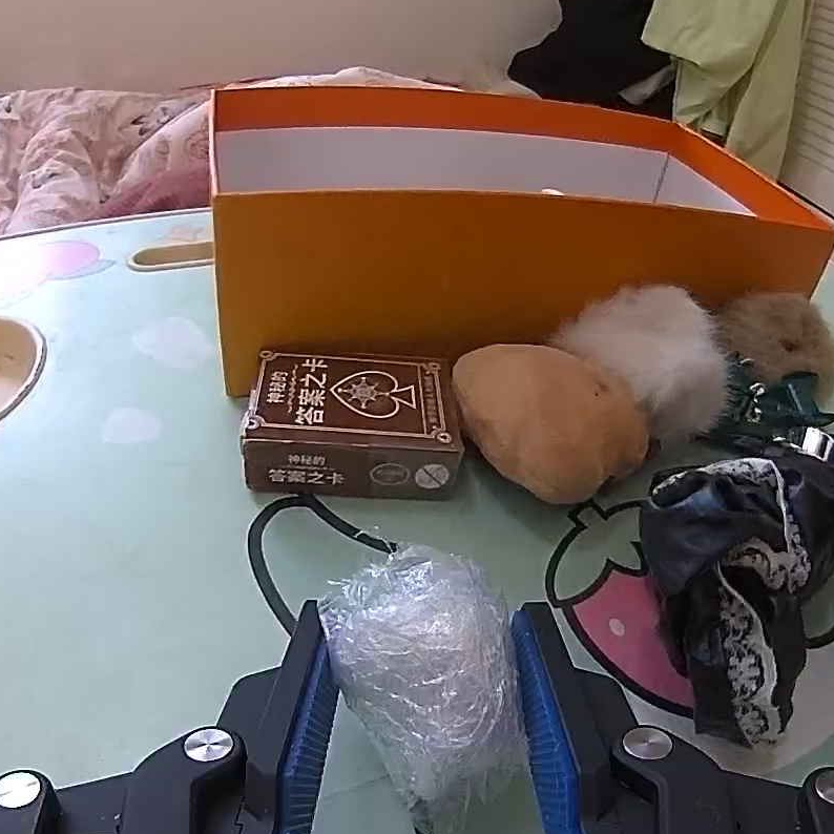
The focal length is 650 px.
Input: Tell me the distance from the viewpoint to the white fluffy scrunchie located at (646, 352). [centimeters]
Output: 18.2 cm
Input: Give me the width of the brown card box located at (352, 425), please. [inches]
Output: 2.2 in
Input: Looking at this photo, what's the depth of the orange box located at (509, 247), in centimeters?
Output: 17.8 cm
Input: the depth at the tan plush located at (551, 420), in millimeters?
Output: 163 mm
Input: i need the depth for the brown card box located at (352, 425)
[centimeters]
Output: 16.1 cm
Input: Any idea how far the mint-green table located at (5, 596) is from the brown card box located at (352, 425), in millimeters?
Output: 99 mm
